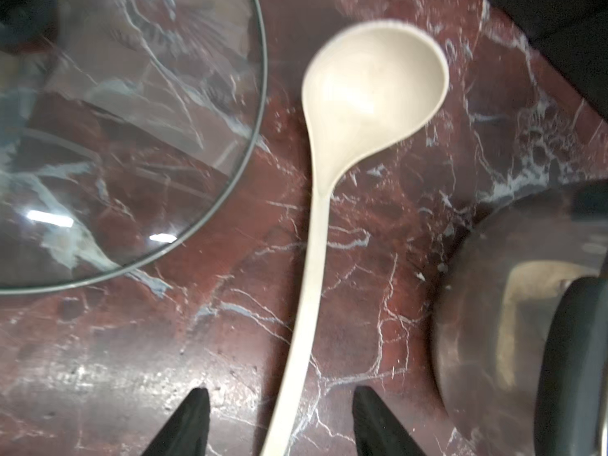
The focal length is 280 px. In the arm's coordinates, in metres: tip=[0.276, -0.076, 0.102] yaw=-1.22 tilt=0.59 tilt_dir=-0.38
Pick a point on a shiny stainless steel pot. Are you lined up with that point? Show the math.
Shiny stainless steel pot: at (554, 333)
Where the gripper would land: (224, 319)
Offset right in the picture ~ 0.103 m
Offset up in the picture ~ 0.016 m, after correcting for the viewing angle (in raw pixels, the point is below the landing spot)
Picture right, in the arm's axes = (cos(yaw), sin(yaw)) = (cos(-1.22), sin(-1.22)) = (0.344, -0.939)
Picture up, in the arm's axes = (-sin(yaw), cos(yaw)) = (0.939, 0.344)
Move = offset right * picture right + offset up * picture up = 0.103 * (0.344, -0.939) + 0.016 * (0.939, 0.344) = (0.050, -0.091) m
New position = tip + move = (0.276, -0.076) + (0.050, -0.091) = (0.326, -0.167) m
Distance to move = sqrt(0.050**2 + (-0.091)**2) = 0.104 m
Lined up (within 0.02 m)? 0.104 >= 0.02, so no
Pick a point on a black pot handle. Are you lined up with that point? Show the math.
Black pot handle: at (579, 335)
Where the gripper would land: (224, 319)
Offset right in the picture ~ 0.103 m
Offset up in the picture ~ 0.017 m, after correcting for the viewing angle (in raw pixels, the point is below the landing spot)
Picture right, in the arm's axes = (cos(yaw), sin(yaw)) = (cos(-1.22), sin(-1.22)) = (0.344, -0.939)
Picture up, in the arm's axes = (-sin(yaw), cos(yaw)) = (0.939, 0.344)
Move = offset right * picture right + offset up * picture up = 0.103 * (0.344, -0.939) + 0.017 * (0.939, 0.344) = (0.051, -0.091) m
New position = tip + move = (0.276, -0.076) + (0.051, -0.091) = (0.327, -0.167) m
Distance to move = sqrt(0.051**2 + (-0.091)**2) = 0.104 m
Lined up (within 0.02 m)? 0.104 >= 0.02, so no
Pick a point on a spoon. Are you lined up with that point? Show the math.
Spoon: at (376, 80)
Where the gripper would land: (224, 319)
Offset right in the picture ~ 0.078 m
Offset up in the picture ~ 0.133 m
Picture right, in the arm's axes = (cos(yaw), sin(yaw)) = (cos(-1.22), sin(-1.22)) = (0.344, -0.939)
Picture up, in the arm's axes = (-sin(yaw), cos(yaw)) = (0.939, 0.344)
Move = offset right * picture right + offset up * picture up = 0.078 * (0.344, -0.939) + 0.133 * (0.939, 0.344) = (0.152, -0.027) m
New position = tip + move = (0.276, -0.076) + (0.152, -0.027) = (0.428, -0.103) m
Distance to move = sqrt(0.152**2 + (-0.027)**2) = 0.154 m
Lined up (within 0.02 m)? 0.154 >= 0.02, so no
